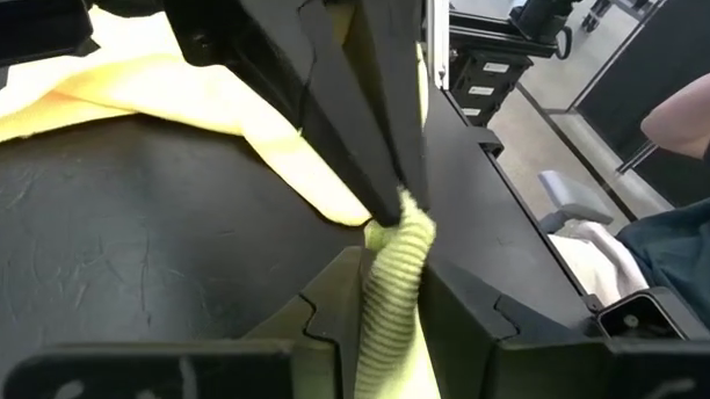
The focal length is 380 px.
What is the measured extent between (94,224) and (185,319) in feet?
0.272

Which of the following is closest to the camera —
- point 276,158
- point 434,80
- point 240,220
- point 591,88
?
point 240,220

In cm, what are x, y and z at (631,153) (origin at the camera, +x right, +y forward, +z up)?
(159.0, 213.7, 26.3)

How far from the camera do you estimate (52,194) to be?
8.89 inches

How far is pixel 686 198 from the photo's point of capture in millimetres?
1856

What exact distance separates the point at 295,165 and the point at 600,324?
24.9 cm

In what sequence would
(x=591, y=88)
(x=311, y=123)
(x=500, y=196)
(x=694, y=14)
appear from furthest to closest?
1. (x=591, y=88)
2. (x=694, y=14)
3. (x=500, y=196)
4. (x=311, y=123)

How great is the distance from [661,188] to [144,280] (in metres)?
2.467

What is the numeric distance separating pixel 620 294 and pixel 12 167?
777mm

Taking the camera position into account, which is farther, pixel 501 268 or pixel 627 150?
pixel 627 150

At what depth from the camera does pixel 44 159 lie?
23.9 cm

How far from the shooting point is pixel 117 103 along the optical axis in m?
0.269

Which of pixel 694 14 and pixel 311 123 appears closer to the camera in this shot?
pixel 311 123

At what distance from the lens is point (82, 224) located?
0.220 meters

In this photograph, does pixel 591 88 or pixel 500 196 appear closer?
pixel 500 196

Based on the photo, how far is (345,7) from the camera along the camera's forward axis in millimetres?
90

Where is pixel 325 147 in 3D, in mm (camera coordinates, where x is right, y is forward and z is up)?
(-7, 89, 12)

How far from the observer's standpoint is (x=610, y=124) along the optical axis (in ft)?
7.405

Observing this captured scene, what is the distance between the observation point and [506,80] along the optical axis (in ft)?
1.992

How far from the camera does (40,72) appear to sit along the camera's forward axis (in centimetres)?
24.7

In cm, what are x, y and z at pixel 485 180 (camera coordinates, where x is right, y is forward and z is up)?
(11.9, 34.4, 1.7)

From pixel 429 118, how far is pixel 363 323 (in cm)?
31.8
